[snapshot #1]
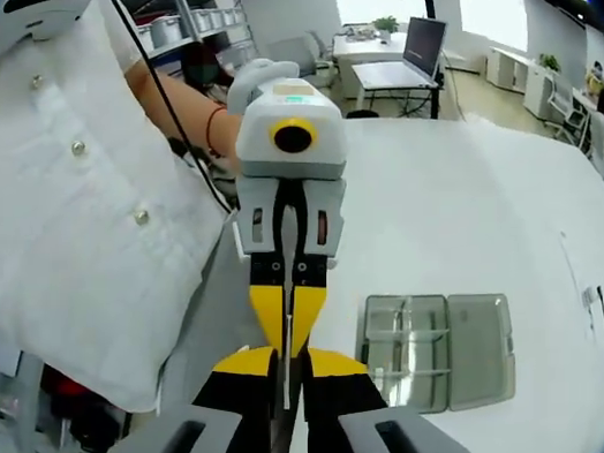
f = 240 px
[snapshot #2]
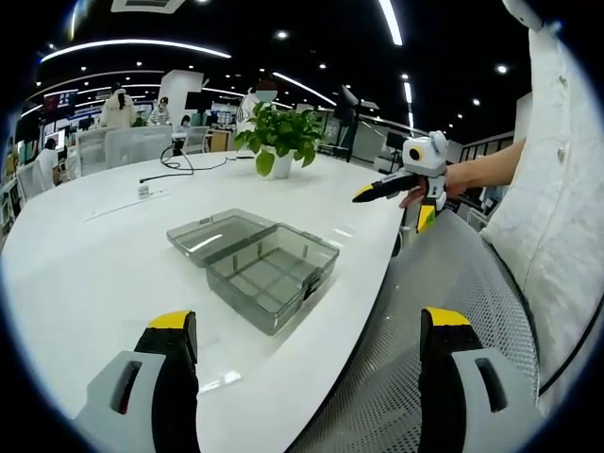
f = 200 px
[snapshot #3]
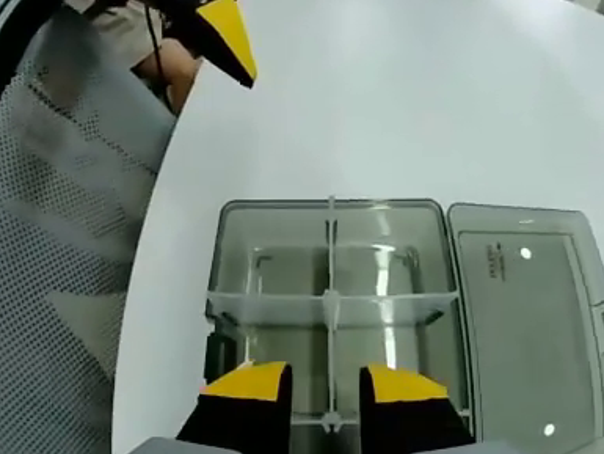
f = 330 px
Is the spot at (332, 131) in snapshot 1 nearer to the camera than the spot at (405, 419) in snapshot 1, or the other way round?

spot at (405, 419) in snapshot 1

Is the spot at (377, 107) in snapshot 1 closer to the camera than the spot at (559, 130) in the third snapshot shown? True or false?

False

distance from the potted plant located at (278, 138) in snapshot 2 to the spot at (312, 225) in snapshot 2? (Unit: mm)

408

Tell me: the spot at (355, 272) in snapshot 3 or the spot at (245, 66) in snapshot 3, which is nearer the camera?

spot at (245, 66) in snapshot 3

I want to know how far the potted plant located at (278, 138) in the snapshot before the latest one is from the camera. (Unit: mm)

685

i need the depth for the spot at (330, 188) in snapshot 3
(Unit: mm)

231

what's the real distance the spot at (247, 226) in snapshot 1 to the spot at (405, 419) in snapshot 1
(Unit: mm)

146

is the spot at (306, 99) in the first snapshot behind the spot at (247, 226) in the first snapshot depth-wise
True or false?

False

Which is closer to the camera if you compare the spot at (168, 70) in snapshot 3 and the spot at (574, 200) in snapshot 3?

spot at (574, 200) in snapshot 3

